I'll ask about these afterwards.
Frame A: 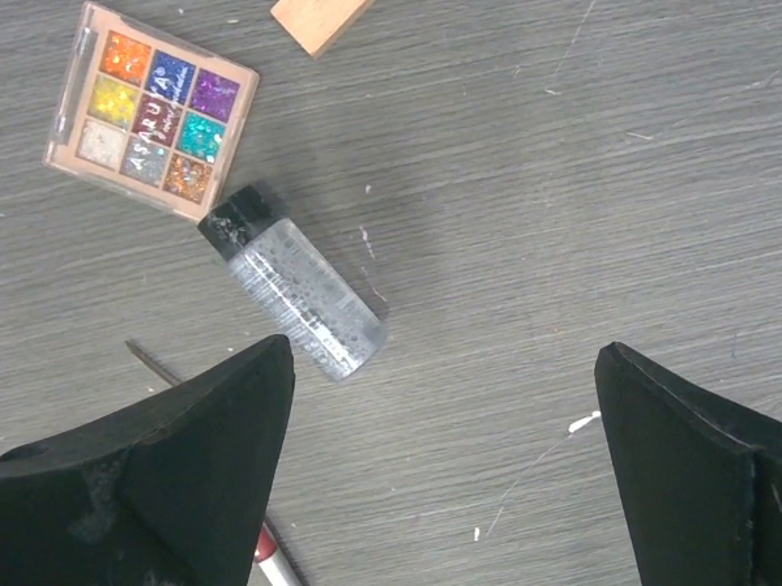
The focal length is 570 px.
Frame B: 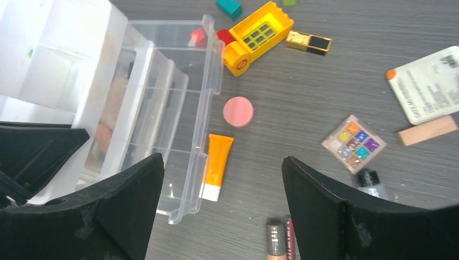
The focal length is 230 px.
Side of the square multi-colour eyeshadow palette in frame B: right.
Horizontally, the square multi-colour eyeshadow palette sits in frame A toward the left.
